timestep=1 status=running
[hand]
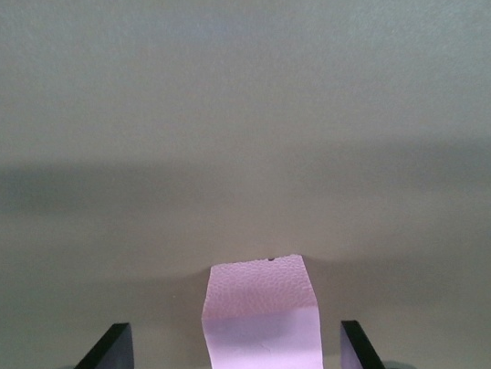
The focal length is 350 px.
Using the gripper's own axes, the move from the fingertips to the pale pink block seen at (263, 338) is 12 millimeters right, 14 millimeters down and 16 millimeters forward.
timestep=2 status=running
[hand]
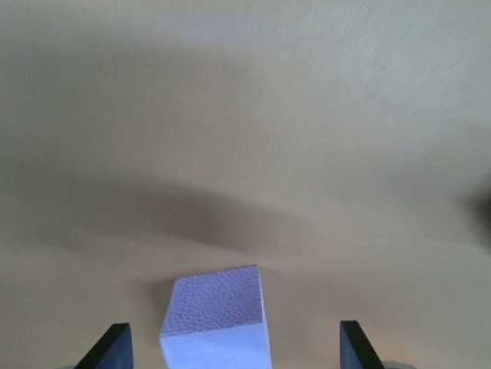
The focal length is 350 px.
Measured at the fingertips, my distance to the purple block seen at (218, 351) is 33 millimeters.
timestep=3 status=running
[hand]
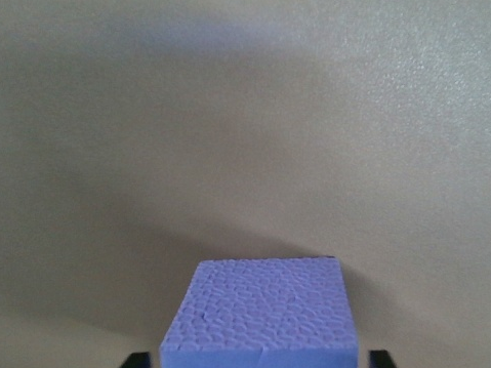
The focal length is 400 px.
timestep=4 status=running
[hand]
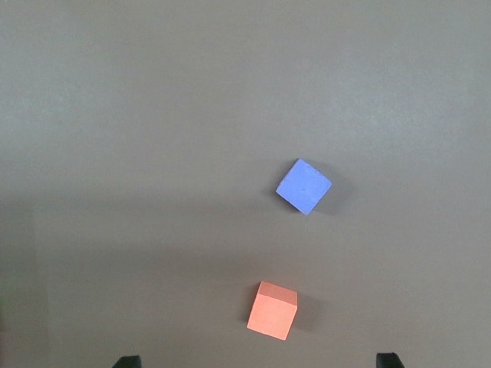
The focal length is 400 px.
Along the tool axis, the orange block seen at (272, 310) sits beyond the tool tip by 425 millimeters.
